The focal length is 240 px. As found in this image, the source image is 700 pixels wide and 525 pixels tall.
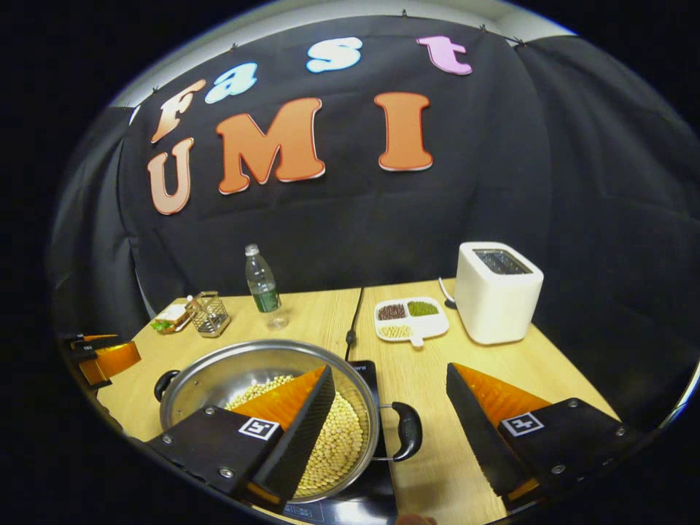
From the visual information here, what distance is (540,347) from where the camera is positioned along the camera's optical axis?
297mm

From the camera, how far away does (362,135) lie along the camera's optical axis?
59.7 cm

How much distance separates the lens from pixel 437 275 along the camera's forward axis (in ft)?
2.470

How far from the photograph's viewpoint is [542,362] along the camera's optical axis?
26.4 centimetres

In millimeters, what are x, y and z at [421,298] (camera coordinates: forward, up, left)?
(545, -100, -174)

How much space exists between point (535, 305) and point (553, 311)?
47.4 cm

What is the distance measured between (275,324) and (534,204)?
2.976ft

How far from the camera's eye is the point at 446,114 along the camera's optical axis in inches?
21.32

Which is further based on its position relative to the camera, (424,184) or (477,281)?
(424,184)

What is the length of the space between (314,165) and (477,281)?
0.567 meters

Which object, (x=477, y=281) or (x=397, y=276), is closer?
(x=477, y=281)

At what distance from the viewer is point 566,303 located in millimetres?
505

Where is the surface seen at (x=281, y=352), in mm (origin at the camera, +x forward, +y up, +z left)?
(302, -143, 102)

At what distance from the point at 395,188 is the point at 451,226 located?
22.5 centimetres

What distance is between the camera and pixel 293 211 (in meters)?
0.698

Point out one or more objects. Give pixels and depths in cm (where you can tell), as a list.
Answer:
- cooktop (364, 372)
- pot (260, 363): 30.6 cm
- black cord (351, 332)

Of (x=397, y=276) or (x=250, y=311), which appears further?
(x=397, y=276)

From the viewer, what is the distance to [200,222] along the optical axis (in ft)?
2.337
